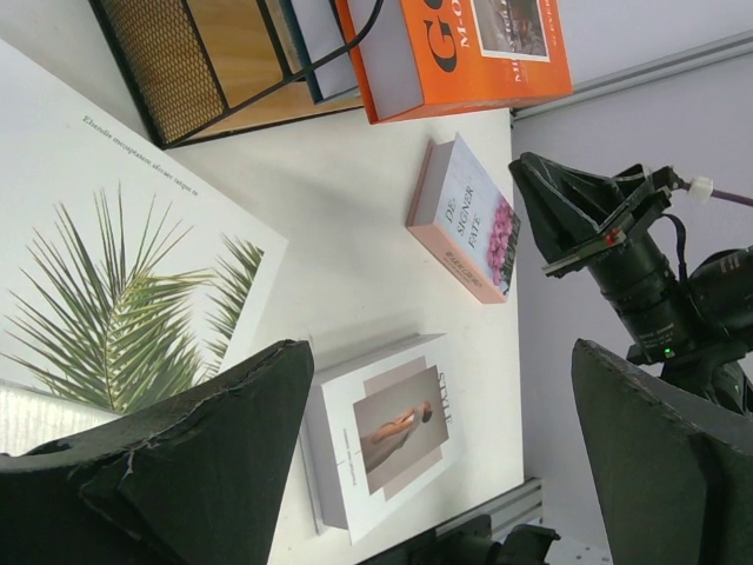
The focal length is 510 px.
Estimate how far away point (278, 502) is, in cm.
12.6
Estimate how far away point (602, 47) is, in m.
0.90
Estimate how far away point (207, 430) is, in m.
0.09
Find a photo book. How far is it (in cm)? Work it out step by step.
Pixel: (382, 441)
Opposite edges: (368, 356), (397, 507)
Size in the image = √((397 - 368)² + (507 - 356)²) = 154 px
Physical size ≈ 16.1 cm
Distance from the camera = focal length · physical size / size in the image = 510 · 16.1 / 154 = 53.3 cm
